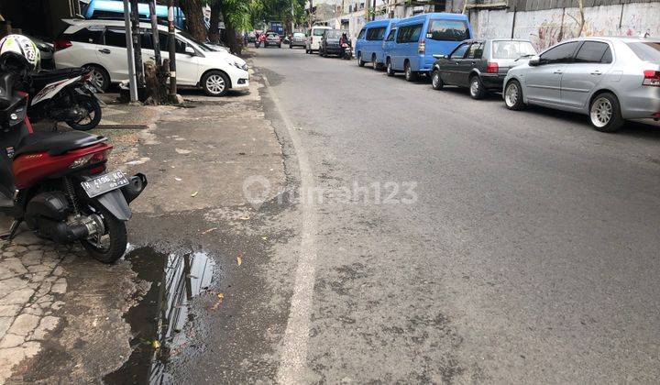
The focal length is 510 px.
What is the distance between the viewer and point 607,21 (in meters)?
16.8

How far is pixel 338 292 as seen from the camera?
142 inches

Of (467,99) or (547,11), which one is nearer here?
(467,99)

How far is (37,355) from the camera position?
2.85 m

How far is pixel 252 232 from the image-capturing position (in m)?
4.66

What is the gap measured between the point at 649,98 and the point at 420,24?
1076 cm

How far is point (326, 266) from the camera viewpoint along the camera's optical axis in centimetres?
401

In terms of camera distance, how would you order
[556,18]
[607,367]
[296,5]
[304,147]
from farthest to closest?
[296,5] > [556,18] > [304,147] > [607,367]

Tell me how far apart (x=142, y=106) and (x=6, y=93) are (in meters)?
7.06

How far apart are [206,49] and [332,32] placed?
933 inches

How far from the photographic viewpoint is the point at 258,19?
35.3 m

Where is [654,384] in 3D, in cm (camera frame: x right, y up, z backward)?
(170, -100, -268)

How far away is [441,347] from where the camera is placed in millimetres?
2984

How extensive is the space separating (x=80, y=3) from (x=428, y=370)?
2691 centimetres

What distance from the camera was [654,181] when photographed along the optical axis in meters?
6.33

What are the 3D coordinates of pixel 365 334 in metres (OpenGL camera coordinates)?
(0.21, -0.86, -3.12)

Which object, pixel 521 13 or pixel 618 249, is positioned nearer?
pixel 618 249

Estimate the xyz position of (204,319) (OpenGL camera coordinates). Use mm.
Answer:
(-797, -809, -3262)

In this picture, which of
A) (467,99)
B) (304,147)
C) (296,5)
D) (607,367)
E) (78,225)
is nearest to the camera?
(607,367)

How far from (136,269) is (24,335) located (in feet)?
3.22

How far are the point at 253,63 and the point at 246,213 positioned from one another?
23.0 metres

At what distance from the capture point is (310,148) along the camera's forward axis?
312 inches

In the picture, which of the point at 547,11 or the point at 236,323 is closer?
the point at 236,323
